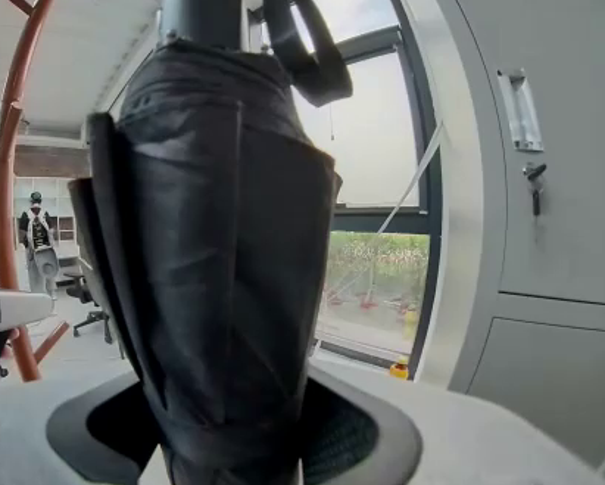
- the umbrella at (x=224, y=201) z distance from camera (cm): 5.2
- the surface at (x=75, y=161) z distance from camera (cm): 230.7
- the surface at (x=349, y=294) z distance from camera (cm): 114.7
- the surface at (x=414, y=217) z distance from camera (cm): 92.2
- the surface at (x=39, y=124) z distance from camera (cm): 160.1
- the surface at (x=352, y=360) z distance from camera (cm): 104.7
